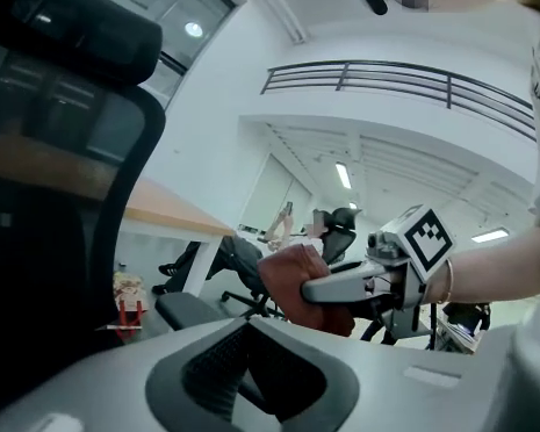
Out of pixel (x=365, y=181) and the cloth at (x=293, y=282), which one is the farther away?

pixel (x=365, y=181)

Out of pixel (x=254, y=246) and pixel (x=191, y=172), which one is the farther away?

pixel (x=191, y=172)

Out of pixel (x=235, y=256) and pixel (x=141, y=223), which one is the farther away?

pixel (x=235, y=256)

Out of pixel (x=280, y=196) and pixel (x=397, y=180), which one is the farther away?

pixel (x=280, y=196)

